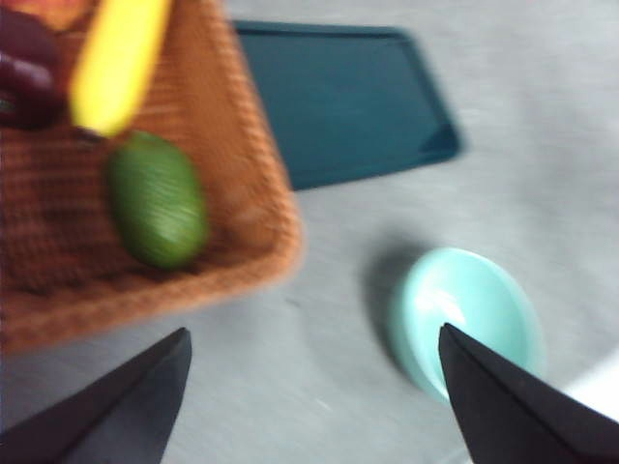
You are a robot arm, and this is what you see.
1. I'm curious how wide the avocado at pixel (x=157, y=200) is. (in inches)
2.1 inches
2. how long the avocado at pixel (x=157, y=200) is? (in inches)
3.5 inches
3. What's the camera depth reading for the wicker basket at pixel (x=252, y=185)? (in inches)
11.6 inches
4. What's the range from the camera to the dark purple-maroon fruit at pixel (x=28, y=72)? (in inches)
9.5 inches
